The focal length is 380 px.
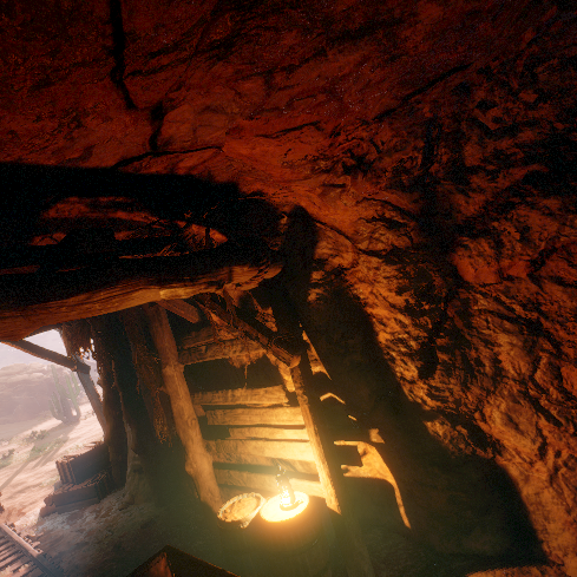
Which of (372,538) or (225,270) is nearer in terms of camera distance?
(225,270)

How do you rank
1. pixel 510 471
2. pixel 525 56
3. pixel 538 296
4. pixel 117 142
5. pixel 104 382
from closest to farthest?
pixel 117 142 < pixel 525 56 < pixel 538 296 < pixel 510 471 < pixel 104 382

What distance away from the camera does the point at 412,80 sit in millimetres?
2465

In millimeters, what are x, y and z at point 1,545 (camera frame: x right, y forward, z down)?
(-5938, 7000, 5326)

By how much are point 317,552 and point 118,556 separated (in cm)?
392

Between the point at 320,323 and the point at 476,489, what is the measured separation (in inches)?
95.7

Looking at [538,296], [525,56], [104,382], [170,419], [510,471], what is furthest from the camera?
[104,382]

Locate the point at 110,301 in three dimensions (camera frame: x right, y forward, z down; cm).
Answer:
(-124, 254, 10)

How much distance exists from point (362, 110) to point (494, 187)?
54.7 inches

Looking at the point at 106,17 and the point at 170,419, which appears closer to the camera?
the point at 106,17

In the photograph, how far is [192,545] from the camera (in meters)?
5.51

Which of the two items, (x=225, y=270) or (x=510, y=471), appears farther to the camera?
(x=510, y=471)

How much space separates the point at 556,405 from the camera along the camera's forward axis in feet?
11.0

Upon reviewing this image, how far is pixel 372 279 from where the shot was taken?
375 cm

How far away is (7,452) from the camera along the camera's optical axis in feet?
61.8

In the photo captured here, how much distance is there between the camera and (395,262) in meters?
3.53

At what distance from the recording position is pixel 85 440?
54.1 feet

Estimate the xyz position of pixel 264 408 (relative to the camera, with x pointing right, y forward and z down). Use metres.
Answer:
(-0.33, 5.00, 1.65)

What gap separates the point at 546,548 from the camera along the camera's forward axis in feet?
12.4

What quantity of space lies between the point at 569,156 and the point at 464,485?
10.7 feet

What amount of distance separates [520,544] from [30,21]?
554cm

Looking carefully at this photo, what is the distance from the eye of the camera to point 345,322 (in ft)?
13.6

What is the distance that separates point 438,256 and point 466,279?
0.32 metres
